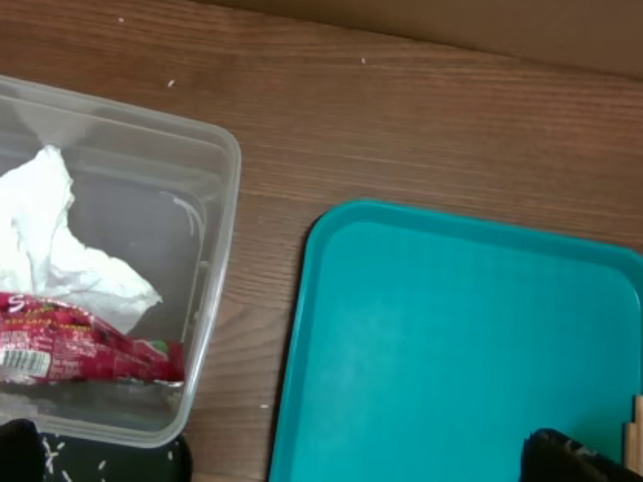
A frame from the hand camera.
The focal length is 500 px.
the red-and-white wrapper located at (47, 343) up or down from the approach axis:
Down
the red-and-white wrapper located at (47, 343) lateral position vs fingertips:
Left by 0.155 m
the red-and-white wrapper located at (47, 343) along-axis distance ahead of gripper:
0.202 m
